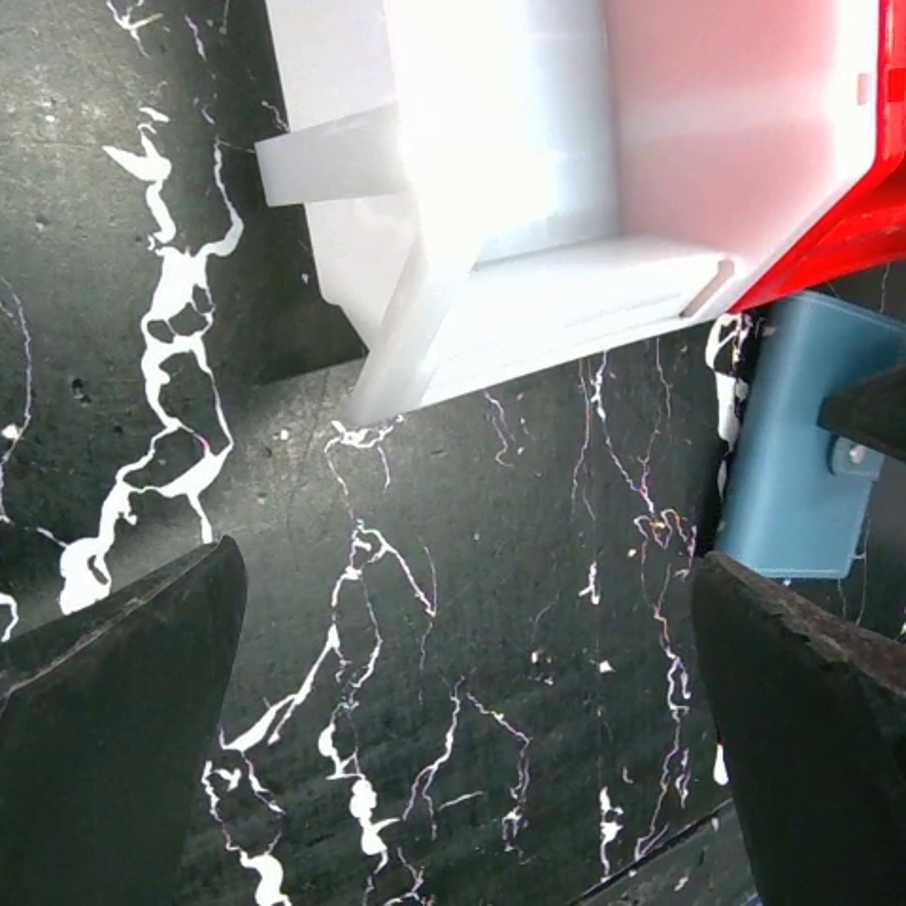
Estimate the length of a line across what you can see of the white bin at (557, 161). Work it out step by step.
True size ≈ 12.3 cm
Opposite edges: (306, 211), (823, 211)
Size in the image = 823 - 306 = 517 px
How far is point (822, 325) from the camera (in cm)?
29.5
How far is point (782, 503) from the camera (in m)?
0.304
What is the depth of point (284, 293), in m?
0.200
